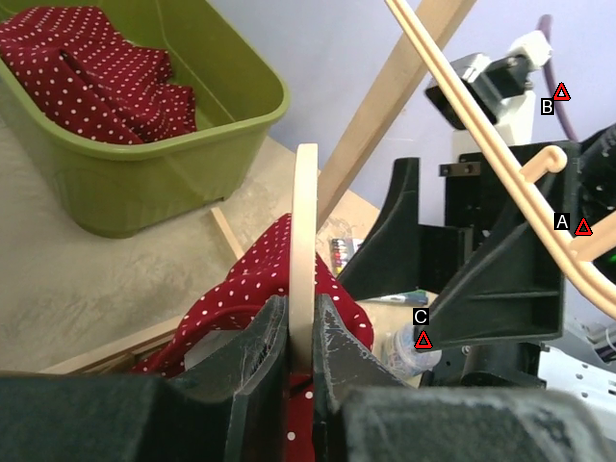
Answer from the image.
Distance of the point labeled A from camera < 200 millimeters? No.
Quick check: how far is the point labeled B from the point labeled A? 347 millimeters.
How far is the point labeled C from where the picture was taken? 196 millimeters.
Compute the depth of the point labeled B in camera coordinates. 526 millimeters.
